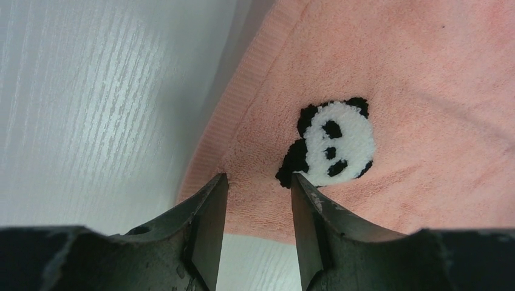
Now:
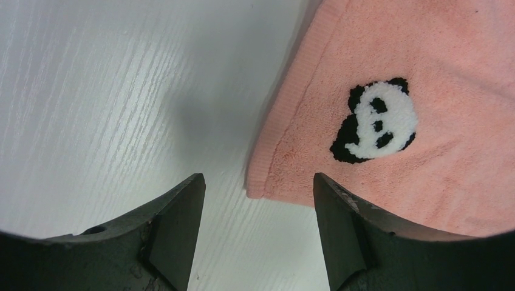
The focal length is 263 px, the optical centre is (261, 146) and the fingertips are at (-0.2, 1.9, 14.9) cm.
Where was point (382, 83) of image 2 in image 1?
[339, 103]
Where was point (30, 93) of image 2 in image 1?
out of view
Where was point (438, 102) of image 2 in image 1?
[402, 126]
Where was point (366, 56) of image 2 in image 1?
[322, 72]
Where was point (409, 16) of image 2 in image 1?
[373, 28]
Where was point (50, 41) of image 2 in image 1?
out of view
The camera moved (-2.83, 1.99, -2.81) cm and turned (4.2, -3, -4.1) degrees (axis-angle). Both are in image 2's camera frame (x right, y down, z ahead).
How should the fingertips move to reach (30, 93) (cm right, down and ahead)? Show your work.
Same point in image 1: out of view, so can't triangulate
Depth by eye ≈ 13.8 cm
Right of the camera ≈ -12.3 cm
Down from the camera ≈ -2.8 cm
From the fingertips = (right, down, depth) - fingertips = (-12.3, -2.8, 13.8) - (-0.2, 1.9, 14.9) = (-12.1, -4.7, -1.1) cm
Between the fingers? no
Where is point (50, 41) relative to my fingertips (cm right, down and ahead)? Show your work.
Same point in image 1: out of view, so can't triangulate
Depth by eye ≈ 13.4 cm
Right of the camera ≈ -10.9 cm
Down from the camera ≈ -5.4 cm
From the fingertips = (right, down, depth) - fingertips = (-10.9, -5.4, 13.4) - (-0.2, 1.9, 14.9) = (-10.7, -7.3, -1.5) cm
Between the fingers? no
